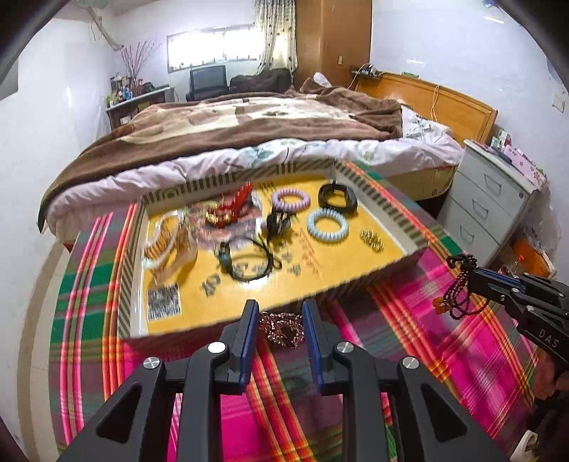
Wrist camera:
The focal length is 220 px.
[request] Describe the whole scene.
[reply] A shallow tray holding ring-shaped bands and other small accessories sits on a colorful plaid cloth. Black gripper jaws reach in from the bottom, and another black gripper holds a dark item on the right. Behind the tray is a bed with a brown patterned blanket, in a room with white walls and a window.
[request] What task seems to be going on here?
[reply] Sorting small accessories with grippers
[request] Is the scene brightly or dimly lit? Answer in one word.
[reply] Brightly
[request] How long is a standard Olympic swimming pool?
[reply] 50 meters
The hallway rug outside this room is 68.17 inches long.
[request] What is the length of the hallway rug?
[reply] 68.17 inches
[request] Depth to the point at [310, 121], please. Answer in centimeters. Roughly is fine. Don't use digits.
[reply] eighty-seven centimetres
